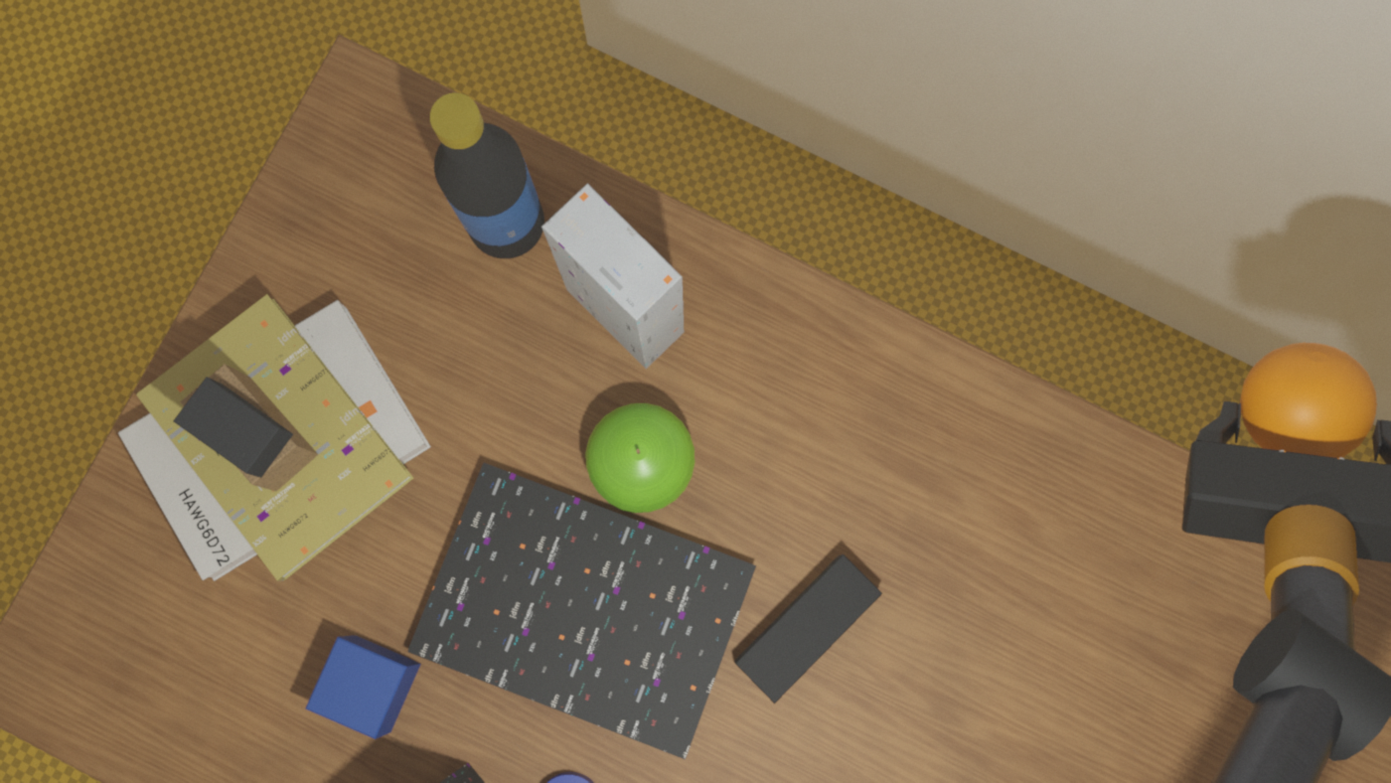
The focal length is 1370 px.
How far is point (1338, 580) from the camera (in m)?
0.77
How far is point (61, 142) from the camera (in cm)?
182.2
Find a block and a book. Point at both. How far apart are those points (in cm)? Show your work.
Block: pixel (808, 628), depth: about 97.8 cm
Book: pixel (583, 610), depth: about 99.8 cm
Offset in the image plane: about 16.2 cm
Depth offset = 99.8 - 97.8 = 2.0 cm
Straight-line distance = sqrt(offset in the image plane^2 + depth offset^2) = sqrt(16.2^2 + 2.0^2) = 16.3 cm
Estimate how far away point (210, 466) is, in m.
0.99
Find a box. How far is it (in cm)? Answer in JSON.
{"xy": [617, 275], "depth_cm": 87.0}
